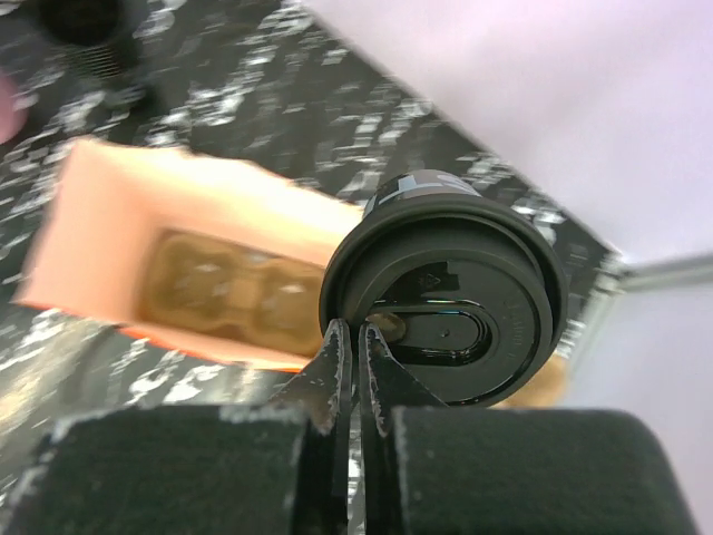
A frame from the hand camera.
What's the distance from my viewpoint to point column 517, row 226?
A) 5 cm
B) 8 cm
C) 3 cm
D) 14 cm
Answer:
D
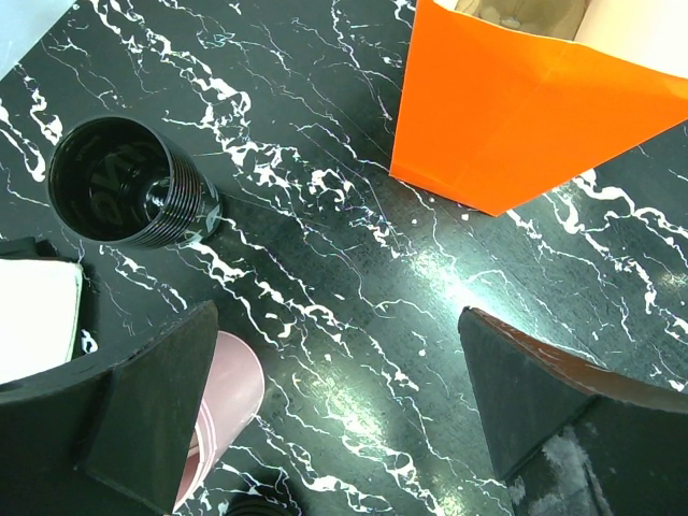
What's the distance from my viewpoint to point column 321, row 439?
A) 40 cm
B) 14 cm
C) 28 cm
D) 20 cm
Answer:
A
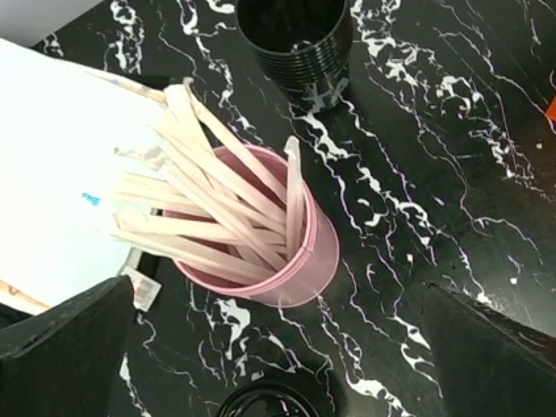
What's the distance from my viewpoint to point column 364, row 366?
A) 31 cm
B) 45 cm
C) 21 cm
D) 14 cm
Answer:
B
